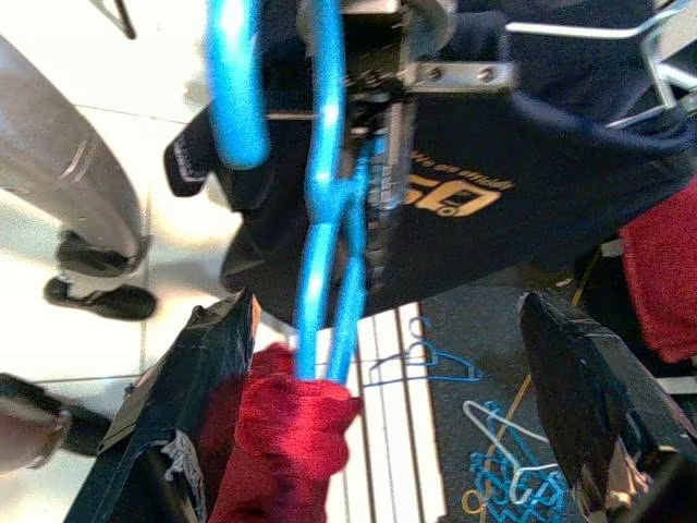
From the camera, how far is the spot at (227, 367) (centimeters)? No need to be exact. Leave out the unit.
Answer: 8
Less than 5 cm from the camera: is that where the spot at (613, 385) is?
Answer: no
Between the spot at (90, 350) and the spot at (123, 117), which is nearer the lens?
Answer: spot at (90, 350)
I want to know how far the spot at (50, 189) is from the camera. Measure in centimeters. No need to be exact. Leave out the unit.
Answer: 36
Tell me the distance between the camera and the spot at (17, 270). Measure in centimeters. No need to be exact. Leave out the unit.
Answer: 76
From this vantage point, how far off is the spot at (134, 361) (centimeters)? No need to be exact. Leave out the unit.
Answer: 80
Can you estimate how far the spot at (613, 385) is from the spot at (123, 117) (centimeters)? No need to be exact. Leave out the unit.
Answer: 104
how far is the spot at (134, 361) from the spot at (227, 367) in real life
Measure in centimeters. No need to be exact. Leave out the unit.
Answer: 83
